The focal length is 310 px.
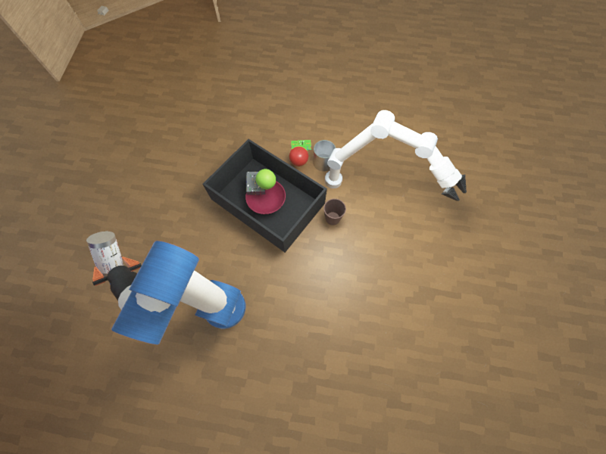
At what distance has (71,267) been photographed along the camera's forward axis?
1.14 m

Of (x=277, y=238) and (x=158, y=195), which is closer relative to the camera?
(x=277, y=238)

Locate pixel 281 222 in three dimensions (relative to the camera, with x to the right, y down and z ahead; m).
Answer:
(-0.084, -0.019, 1.204)

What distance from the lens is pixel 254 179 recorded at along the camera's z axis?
3.924ft

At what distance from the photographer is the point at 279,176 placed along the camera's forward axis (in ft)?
4.22

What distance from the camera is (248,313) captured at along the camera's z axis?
106.9cm

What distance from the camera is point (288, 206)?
1.23m

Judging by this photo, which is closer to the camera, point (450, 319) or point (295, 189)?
point (450, 319)

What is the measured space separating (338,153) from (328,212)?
0.24 meters

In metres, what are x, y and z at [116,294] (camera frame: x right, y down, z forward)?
(-0.454, 0.165, 0.749)

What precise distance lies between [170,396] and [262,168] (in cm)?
88.5

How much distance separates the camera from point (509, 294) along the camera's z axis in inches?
43.11

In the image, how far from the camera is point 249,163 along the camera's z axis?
4.303ft

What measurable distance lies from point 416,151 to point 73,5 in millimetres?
2053

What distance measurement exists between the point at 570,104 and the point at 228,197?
1.64 metres

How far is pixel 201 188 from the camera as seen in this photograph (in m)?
1.27

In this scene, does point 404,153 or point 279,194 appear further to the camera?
point 404,153
